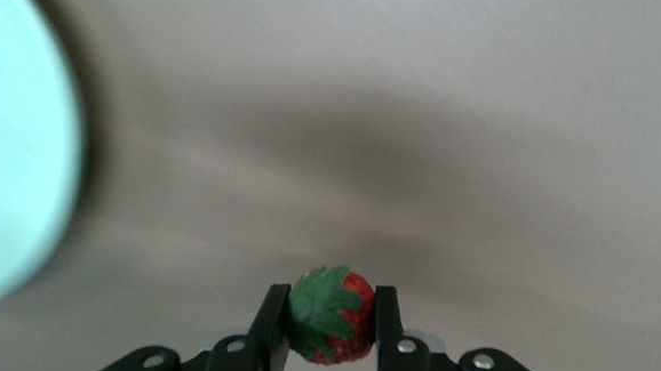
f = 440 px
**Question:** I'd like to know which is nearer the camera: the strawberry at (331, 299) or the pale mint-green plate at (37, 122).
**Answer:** The strawberry.

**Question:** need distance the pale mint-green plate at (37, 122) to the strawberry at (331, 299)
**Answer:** Roughly 16.8 cm.

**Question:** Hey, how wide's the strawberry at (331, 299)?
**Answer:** Roughly 2.6 cm.

